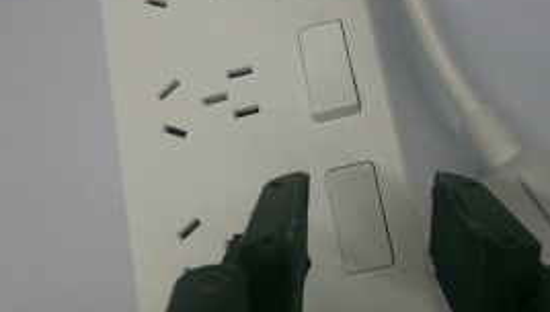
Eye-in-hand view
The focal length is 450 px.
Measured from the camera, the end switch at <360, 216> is 12.1 cm away.
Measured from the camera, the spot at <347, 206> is 12.3 cm away.
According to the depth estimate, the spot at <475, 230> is 7.2 cm from the camera.
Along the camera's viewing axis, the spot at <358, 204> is 12.2 cm out.
